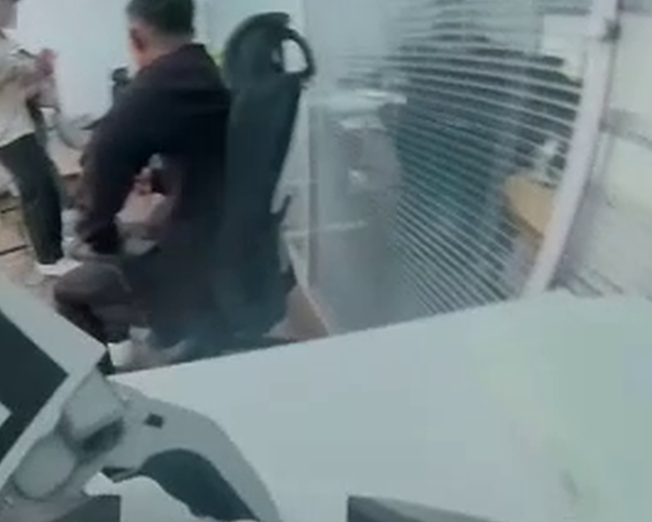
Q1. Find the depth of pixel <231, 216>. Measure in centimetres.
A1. about 82.6 centimetres

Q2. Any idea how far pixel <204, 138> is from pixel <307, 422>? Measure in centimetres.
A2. about 65.5 centimetres

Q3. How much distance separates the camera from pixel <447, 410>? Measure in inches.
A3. about 12.4 inches

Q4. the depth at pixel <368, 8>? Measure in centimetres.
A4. about 86.7 centimetres

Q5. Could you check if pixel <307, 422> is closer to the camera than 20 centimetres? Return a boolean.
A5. false

